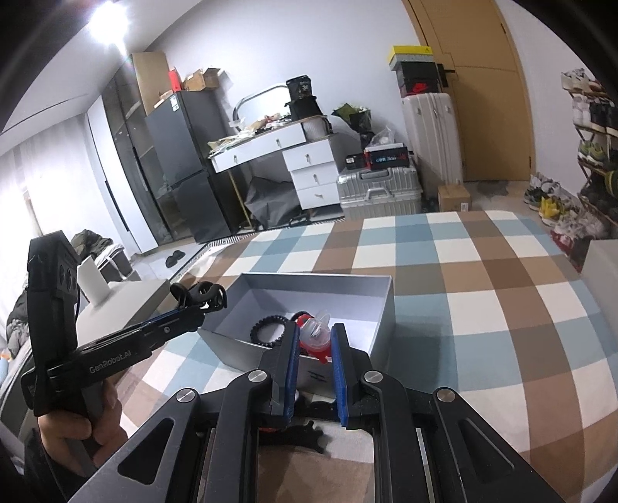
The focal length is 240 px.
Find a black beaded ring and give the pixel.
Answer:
(270, 332)

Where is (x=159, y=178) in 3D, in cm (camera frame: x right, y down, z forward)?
(-158.0, -89.9, 189.6)

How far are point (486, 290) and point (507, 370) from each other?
0.359ft

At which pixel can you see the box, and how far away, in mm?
(317, 279), 239 mm

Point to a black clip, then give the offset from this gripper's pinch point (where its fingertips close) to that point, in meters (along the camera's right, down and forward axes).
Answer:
(305, 431), offset (-0.010, 0.093, 0.027)

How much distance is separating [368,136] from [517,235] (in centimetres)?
153.1

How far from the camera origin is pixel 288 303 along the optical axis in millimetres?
271

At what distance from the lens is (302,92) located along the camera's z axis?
1246 mm

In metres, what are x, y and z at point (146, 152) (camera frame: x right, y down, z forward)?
(-1.706, -1.164, 1.726)

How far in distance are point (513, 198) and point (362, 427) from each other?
190.9 cm

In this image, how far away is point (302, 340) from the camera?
0.412 feet

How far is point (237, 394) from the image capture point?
0.219 ft

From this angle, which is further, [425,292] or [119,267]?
[119,267]

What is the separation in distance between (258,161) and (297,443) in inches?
88.79

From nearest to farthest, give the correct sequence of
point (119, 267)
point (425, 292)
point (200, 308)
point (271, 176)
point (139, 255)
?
1. point (200, 308)
2. point (425, 292)
3. point (119, 267)
4. point (271, 176)
5. point (139, 255)

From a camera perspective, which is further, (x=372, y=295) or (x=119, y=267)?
(x=119, y=267)

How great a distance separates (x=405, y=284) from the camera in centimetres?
28.5

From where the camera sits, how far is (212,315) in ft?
0.787

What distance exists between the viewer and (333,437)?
0.509 ft

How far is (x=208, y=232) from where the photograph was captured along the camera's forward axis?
80.42 inches
